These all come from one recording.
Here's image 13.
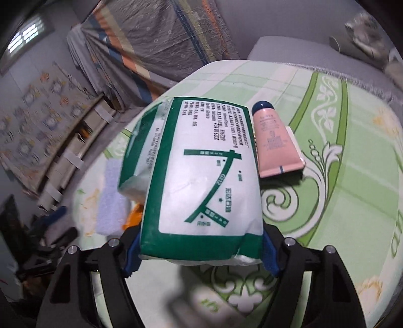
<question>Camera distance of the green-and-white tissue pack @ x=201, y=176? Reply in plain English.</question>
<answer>The distance between the lens and the green-and-white tissue pack @ x=201, y=176 is 9.4 centimeters.</answer>
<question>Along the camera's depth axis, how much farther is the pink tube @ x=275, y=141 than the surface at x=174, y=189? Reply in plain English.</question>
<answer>From the camera, the pink tube @ x=275, y=141 is more distant than the surface at x=174, y=189 by 7.4 centimeters.</answer>
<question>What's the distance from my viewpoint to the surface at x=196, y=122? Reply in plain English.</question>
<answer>From where the picture was taken, the surface at x=196, y=122 is about 12.1 centimeters away.</answer>
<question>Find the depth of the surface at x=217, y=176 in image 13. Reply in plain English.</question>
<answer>The surface at x=217, y=176 in image 13 appears at a camera distance of 9.4 centimeters.</answer>
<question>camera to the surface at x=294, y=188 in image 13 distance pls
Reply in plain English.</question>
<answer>The surface at x=294, y=188 in image 13 is at a depth of 16.4 centimeters.</answer>
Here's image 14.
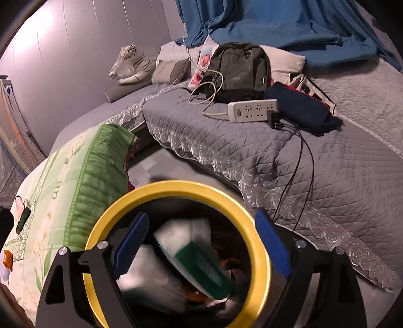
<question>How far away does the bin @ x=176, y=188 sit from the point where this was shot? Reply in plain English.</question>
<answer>The camera is separated from the bin @ x=176, y=188 by 24.2 centimeters.</answer>
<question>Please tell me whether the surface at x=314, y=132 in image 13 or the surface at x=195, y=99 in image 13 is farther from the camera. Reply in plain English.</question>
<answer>When the surface at x=314, y=132 in image 13 and the surface at x=195, y=99 in image 13 are compared by camera distance, the farther is the surface at x=314, y=132 in image 13.</answer>
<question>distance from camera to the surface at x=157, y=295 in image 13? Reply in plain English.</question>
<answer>The distance between the lens and the surface at x=157, y=295 in image 13 is 13.9 centimeters.</answer>
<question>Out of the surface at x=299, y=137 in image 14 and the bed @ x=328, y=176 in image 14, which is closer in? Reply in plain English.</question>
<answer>Comparing the surface at x=299, y=137 in image 14 and the bed @ x=328, y=176 in image 14, the smaller distance from the camera belongs to the bed @ x=328, y=176 in image 14.</answer>
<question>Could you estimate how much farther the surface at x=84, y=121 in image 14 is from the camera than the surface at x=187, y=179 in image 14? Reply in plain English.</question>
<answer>The extra depth of the surface at x=84, y=121 in image 14 over the surface at x=187, y=179 in image 14 is 15.4 centimeters.</answer>
